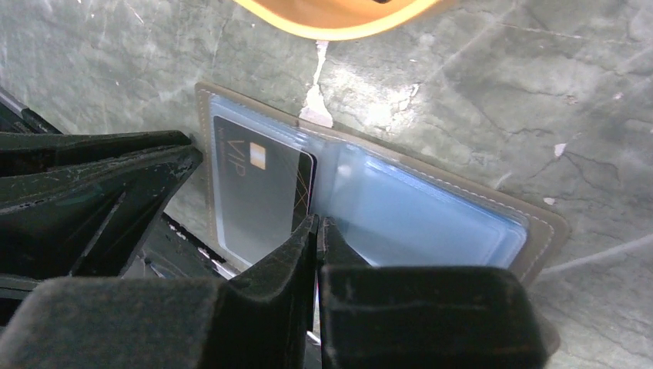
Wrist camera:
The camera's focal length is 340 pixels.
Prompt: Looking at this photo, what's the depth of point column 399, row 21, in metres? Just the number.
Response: 0.065

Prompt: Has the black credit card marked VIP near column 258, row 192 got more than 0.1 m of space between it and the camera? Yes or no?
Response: yes

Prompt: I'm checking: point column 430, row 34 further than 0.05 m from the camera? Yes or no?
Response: yes

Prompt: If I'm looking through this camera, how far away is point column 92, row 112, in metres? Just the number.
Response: 0.225

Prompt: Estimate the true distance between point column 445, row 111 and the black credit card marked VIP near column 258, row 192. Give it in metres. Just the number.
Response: 0.100

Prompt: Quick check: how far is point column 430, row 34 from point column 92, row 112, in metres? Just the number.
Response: 0.229

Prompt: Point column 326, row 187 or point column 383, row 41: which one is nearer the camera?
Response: point column 383, row 41

